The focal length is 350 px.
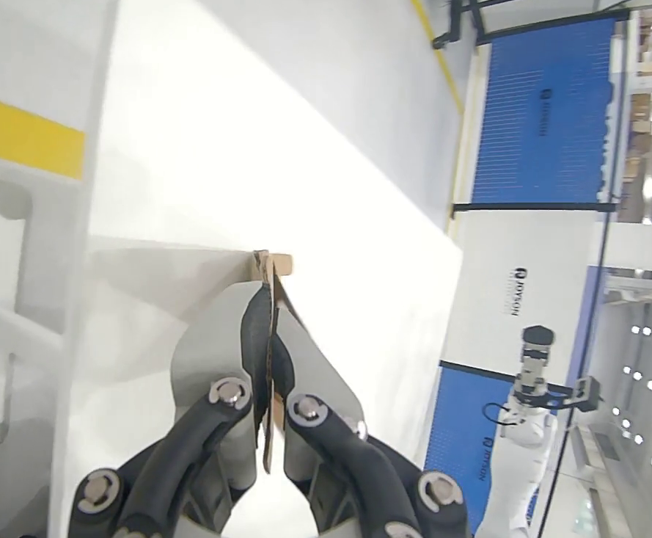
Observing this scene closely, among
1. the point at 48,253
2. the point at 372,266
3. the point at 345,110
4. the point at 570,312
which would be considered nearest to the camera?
the point at 372,266

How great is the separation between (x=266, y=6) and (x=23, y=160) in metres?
0.91

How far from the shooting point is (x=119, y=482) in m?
0.06

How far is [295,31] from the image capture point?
1.29m

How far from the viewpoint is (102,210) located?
0.17 meters

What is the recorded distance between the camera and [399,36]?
6.792ft

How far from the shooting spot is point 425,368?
88.6 centimetres

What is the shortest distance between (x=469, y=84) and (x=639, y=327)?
3.84 m

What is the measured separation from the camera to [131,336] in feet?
0.60

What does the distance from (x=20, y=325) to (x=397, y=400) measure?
0.70 meters

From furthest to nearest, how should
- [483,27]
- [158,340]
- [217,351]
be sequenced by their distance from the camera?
1. [483,27]
2. [158,340]
3. [217,351]

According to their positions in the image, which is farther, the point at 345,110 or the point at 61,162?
the point at 345,110

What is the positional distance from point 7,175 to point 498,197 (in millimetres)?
3561

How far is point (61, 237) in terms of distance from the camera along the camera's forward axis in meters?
0.67

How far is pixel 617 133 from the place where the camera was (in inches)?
120.65

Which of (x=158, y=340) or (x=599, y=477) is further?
(x=599, y=477)

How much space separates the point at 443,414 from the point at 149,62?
360.8cm

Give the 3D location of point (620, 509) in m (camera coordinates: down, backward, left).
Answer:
(3.080, -4.452, -3.869)

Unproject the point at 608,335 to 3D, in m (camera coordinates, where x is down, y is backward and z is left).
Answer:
(0.870, -4.936, -3.722)

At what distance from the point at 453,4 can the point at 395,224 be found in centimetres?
250.3

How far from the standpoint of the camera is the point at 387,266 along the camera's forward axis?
554 millimetres

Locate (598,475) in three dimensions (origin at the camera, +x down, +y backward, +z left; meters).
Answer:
(2.724, -4.659, -3.658)
